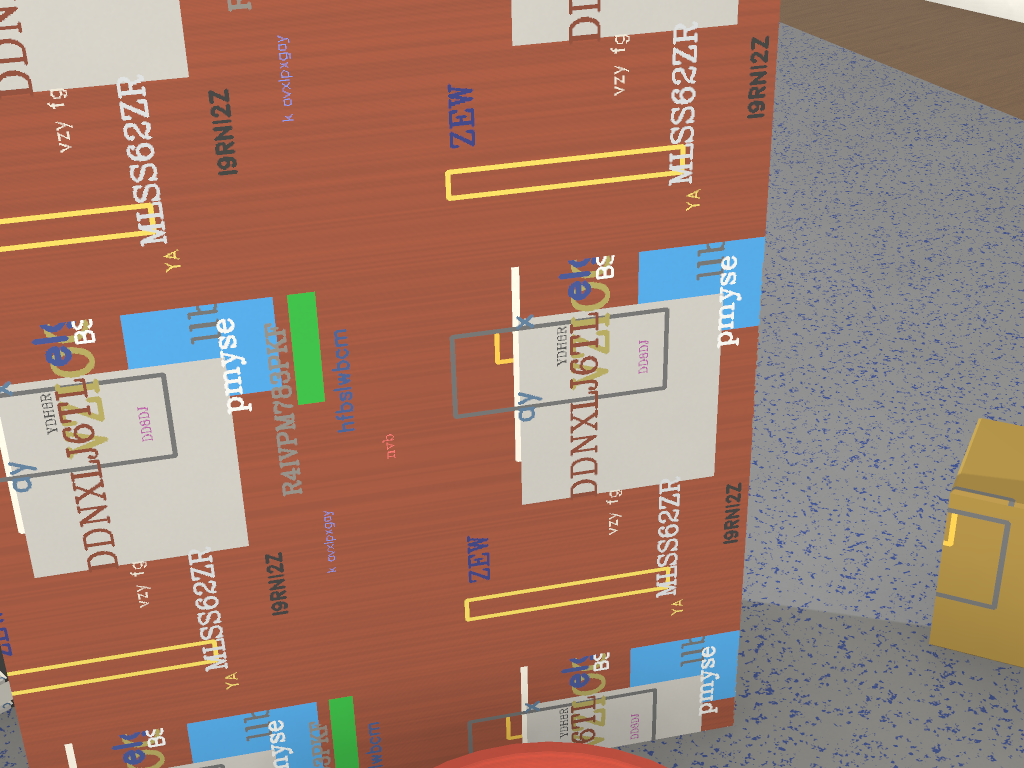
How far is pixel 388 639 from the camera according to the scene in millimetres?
345

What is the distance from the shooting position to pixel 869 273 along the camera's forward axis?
0.586 meters

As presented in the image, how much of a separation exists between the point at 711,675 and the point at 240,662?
0.109m

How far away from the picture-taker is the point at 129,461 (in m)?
0.309

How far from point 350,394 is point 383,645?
0.207ft

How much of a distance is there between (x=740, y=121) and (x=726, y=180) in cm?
1.2

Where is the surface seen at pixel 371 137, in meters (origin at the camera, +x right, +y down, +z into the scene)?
(-0.025, -0.044, 0.288)

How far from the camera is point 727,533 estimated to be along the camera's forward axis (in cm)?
35.2

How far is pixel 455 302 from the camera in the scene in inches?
12.14

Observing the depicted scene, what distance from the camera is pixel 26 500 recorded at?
1.012ft

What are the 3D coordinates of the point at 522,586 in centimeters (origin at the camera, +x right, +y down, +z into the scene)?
(0.2, 4.4, 34.6)

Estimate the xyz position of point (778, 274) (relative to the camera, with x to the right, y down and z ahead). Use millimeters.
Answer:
(97, -40, 587)

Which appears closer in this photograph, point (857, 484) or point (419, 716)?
point (419, 716)

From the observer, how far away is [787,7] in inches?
147.03

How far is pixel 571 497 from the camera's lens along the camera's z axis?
1.108 ft

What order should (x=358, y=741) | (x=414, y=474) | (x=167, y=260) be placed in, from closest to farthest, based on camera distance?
(x=167, y=260) → (x=414, y=474) → (x=358, y=741)

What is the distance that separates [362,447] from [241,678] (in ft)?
0.200

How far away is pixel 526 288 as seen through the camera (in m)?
0.310

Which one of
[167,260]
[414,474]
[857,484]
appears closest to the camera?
[167,260]

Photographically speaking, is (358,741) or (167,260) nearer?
(167,260)

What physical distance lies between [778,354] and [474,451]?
23.2 cm

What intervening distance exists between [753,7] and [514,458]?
3.98 inches

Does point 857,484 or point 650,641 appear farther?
point 857,484
